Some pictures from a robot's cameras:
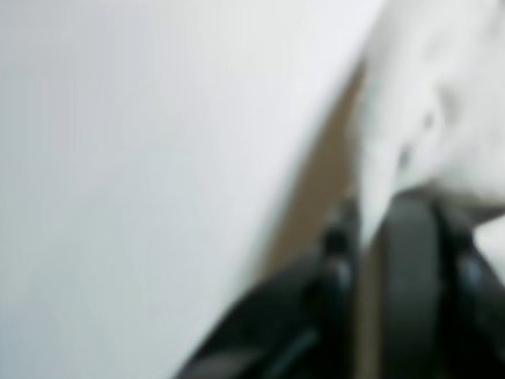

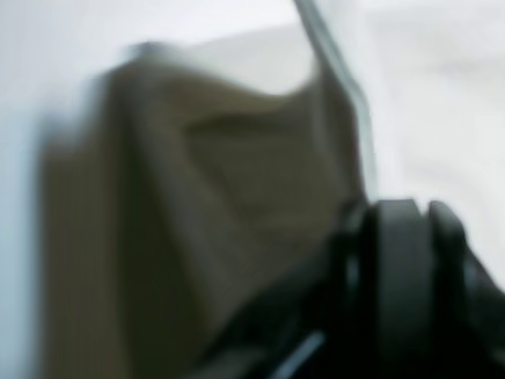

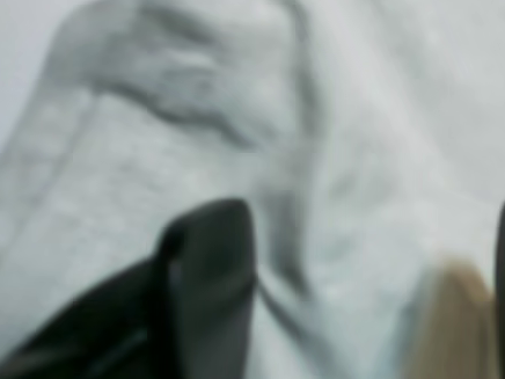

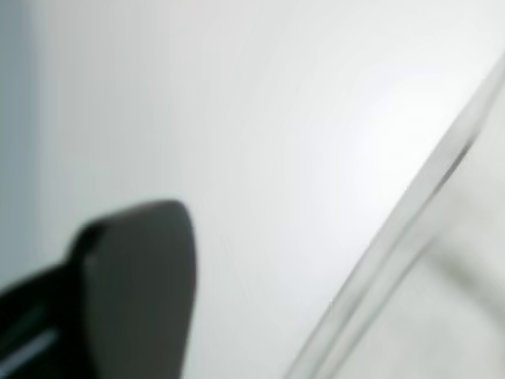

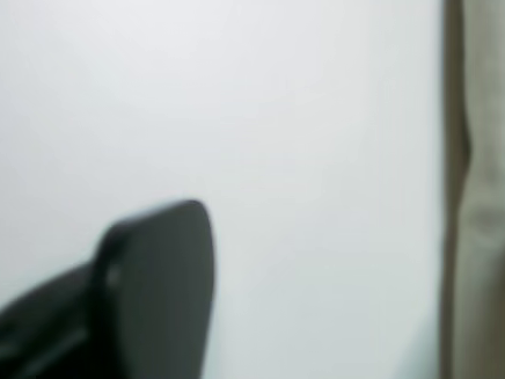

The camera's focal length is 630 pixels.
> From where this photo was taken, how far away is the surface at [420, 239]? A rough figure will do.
approx. 13 centimetres
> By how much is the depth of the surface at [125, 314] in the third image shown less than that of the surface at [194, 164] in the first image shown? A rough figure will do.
8 centimetres
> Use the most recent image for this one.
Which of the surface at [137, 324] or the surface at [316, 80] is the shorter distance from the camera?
the surface at [137, 324]
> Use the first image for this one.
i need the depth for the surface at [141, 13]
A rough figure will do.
approx. 17 centimetres
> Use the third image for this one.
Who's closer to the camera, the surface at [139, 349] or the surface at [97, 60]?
the surface at [139, 349]
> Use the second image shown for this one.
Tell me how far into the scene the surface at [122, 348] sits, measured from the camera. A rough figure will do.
approx. 17 centimetres
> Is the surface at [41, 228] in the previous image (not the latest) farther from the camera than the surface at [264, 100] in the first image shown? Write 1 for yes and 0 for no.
1
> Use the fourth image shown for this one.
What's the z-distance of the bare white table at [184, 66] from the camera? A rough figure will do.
approx. 26 centimetres
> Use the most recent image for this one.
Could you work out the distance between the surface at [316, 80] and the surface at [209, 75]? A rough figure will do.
approx. 2 centimetres
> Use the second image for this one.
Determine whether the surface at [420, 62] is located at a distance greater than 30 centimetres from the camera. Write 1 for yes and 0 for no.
0
